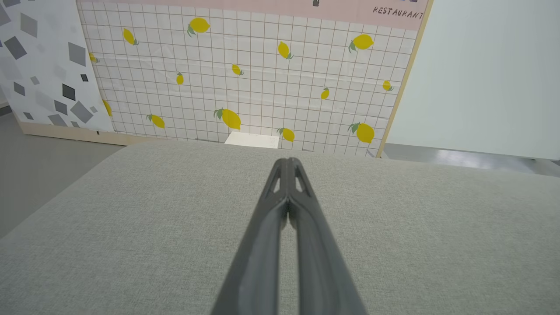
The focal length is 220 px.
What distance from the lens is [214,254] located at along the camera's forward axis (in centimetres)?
22.7

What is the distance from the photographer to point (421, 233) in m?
0.268

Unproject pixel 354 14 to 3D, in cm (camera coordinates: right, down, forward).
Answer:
(24.9, -43.8, 69.2)

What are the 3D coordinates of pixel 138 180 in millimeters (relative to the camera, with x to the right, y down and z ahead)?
(-209, 46, 323)

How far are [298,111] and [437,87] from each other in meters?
0.646

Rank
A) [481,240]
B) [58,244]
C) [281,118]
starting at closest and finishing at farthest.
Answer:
[58,244] < [481,240] < [281,118]

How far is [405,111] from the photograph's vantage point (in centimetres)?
100.6

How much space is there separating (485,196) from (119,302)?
0.520m

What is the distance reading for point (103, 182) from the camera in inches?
12.45

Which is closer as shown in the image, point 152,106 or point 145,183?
point 145,183

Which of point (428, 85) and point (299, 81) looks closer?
point (299, 81)

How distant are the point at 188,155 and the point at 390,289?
35.3 cm

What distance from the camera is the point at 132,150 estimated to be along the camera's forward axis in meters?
0.416

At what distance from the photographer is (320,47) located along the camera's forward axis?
74.8 cm

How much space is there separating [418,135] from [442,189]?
2.737ft

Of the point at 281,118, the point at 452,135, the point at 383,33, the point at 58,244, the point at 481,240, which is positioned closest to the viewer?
the point at 58,244

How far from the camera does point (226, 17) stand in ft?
2.361

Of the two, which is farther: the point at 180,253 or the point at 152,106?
the point at 152,106

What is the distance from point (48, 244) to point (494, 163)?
1648 mm

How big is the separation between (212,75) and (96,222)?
68.0cm

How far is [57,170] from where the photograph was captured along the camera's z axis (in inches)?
33.03

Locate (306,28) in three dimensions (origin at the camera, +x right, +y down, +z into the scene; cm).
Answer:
(9.9, -40.8, 72.2)

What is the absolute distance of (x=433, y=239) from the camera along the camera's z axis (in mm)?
260
